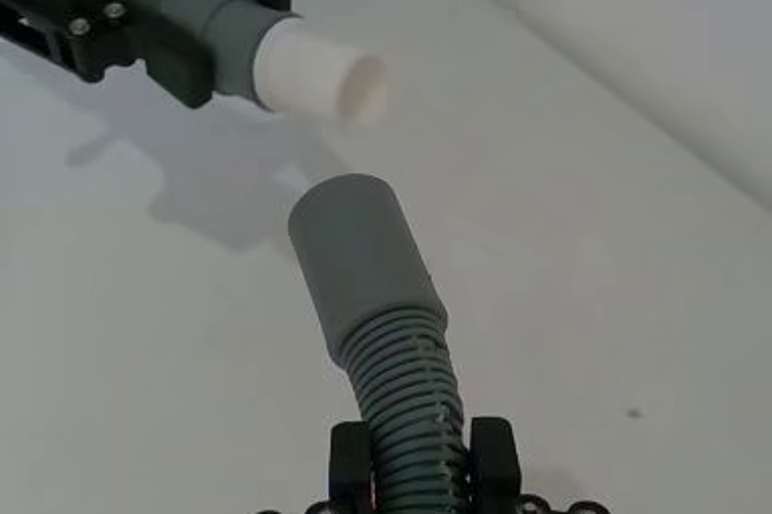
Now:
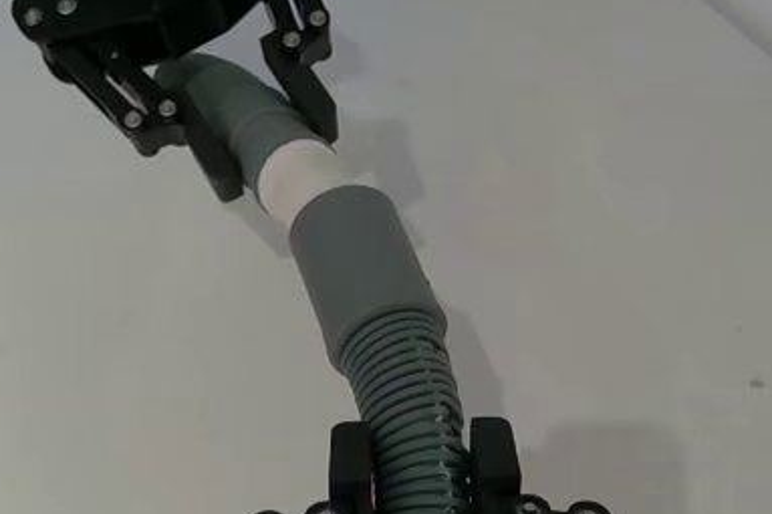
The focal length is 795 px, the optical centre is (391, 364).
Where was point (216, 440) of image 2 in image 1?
out of view
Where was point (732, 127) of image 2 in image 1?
[567, 163]
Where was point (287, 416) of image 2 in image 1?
[117, 488]
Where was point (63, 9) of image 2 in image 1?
moved
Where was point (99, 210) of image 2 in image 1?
out of view
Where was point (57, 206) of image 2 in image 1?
out of view
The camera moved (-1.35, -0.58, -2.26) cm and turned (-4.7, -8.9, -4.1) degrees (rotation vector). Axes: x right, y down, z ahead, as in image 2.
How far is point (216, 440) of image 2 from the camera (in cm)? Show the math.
Same point in image 1: out of view, so can't triangulate
Estimated depth: about 32.2 cm
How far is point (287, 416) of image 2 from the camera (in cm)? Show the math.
Same point in image 1: (117, 488)
Lens distortion: small
Corrected for the turn = (117, 488) rotated by (4.7, 8.9, 4.1) degrees = (245, 404)
Disparity in x = 245 - 287 = -42 px
Pixels from centre = 245 - 391 = -146 px
Depth = (focal length * move right - pixels from centre * move ahead) / disparity = (795 * (-1.35) - (-146) * (-2.26)) / (-42) = (-1073.25 - 329.96) / (-42) = -1403.21 / (-42) = 33.4 cm
